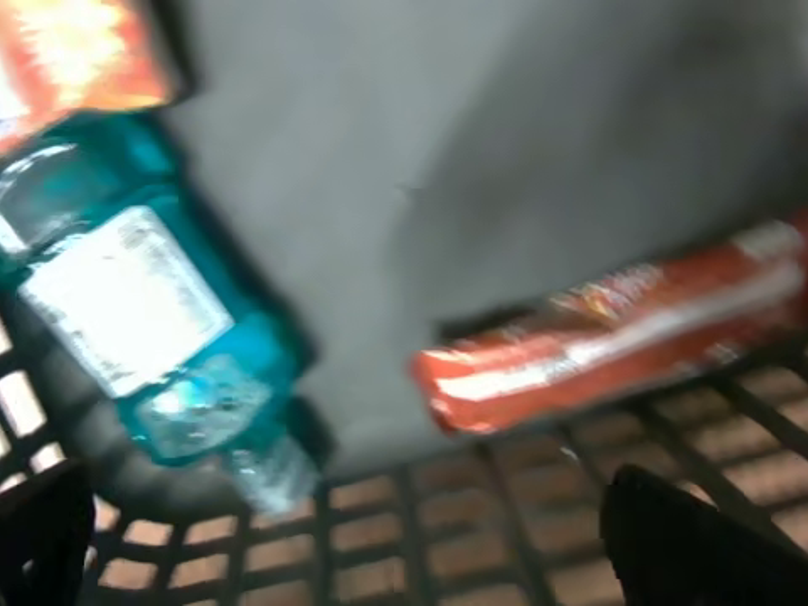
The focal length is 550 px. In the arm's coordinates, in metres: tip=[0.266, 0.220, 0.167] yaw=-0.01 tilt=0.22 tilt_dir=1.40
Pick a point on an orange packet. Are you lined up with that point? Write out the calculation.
Orange packet: pixel (27, 61)
Spot straight below the gripper: (329, 298)
Offset right in the image ~ -0.105 m
Offset up in the image ~ 0.091 m
Image right, in the arm's axes = (cos(yaw), sin(yaw)) = (cos(-0.01), sin(-0.01)) = (1.000, -0.010)
Image up, in the arm's axes = (-sin(yaw), cos(yaw)) = (0.010, 1.000)
Move = offset right * image right + offset up * image up = -0.105 * (1.000, -0.010) + 0.091 * (0.010, 1.000) = (-0.104, 0.092) m
New position = tip + move = (0.266, 0.220) + (-0.104, 0.092) = (0.162, 0.312) m
Distance to move = sqrt((-0.104)**2 + 0.092**2) = 0.139 m
Lined up (within 0.02 m)? 0.139 >= 0.02, so no
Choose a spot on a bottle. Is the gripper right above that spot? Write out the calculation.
Bottle: pixel (83, 234)
Spot straight below the gripper: (329, 298)
Offset right in the image ~ -0.091 m
Offset up in the image ~ 0.031 m
Image right, in the arm's axes = (cos(yaw), sin(yaw)) = (cos(-0.01), sin(-0.01)) = (1.000, -0.010)
Image up, in the arm's axes = (-sin(yaw), cos(yaw)) = (0.010, 1.000)
Move = offset right * image right + offset up * image up = -0.091 * (1.000, -0.010) + 0.031 * (0.010, 1.000) = (-0.091, 0.032) m
New position = tip + move = (0.266, 0.220) + (-0.091, 0.032) = (0.175, 0.252) m
Distance to move = sqrt((-0.091)**2 + 0.032**2) = 0.096 m
Lined up (within 0.02 m)? 0.096 >= 0.02, so no
